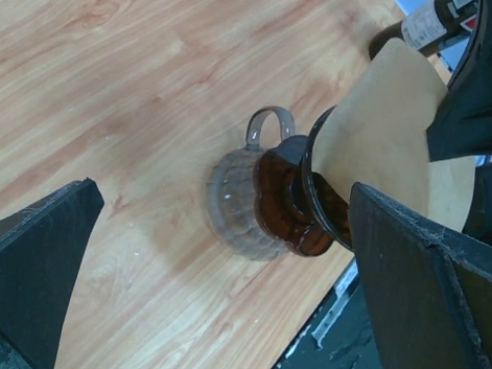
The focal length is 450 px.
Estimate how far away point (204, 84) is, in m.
0.47
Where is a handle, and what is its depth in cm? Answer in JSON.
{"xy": [286, 120], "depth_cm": 39.8}
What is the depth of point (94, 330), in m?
0.36
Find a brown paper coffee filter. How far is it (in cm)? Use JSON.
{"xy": [369, 148], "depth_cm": 25.9}
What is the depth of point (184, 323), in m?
0.39
